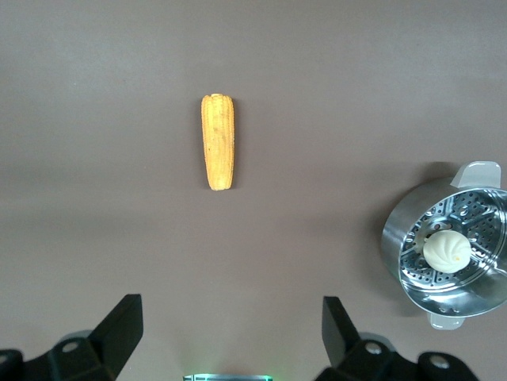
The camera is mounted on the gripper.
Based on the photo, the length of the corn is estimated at 15.2 centimetres.
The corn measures 4.8 centimetres across.
